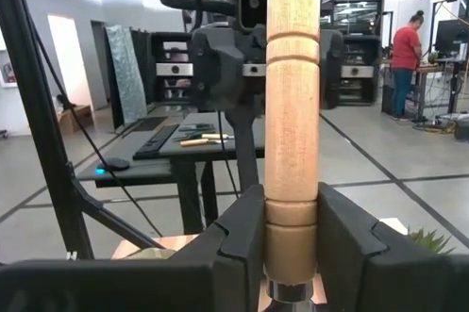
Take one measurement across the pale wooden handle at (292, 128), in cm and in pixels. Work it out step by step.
Physical size ≈ 1.6 cm
Edge pixels: (266, 128), (317, 129)
Apparent size = √((317 - 266)² + (129 - 128)²) = 51 px
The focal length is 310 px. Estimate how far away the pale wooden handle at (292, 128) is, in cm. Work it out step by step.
Depth = focal length × physical size / apparent size = 310 × 1.6 / 51 = 9.7 cm
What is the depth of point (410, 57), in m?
4.77
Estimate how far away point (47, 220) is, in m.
2.61
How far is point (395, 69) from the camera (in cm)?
495.3
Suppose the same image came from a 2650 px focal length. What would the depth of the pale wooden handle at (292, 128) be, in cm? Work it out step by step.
Depth = focal length × physical size / apparent size = 2650 × 1.6 / 51 = 83.1 cm
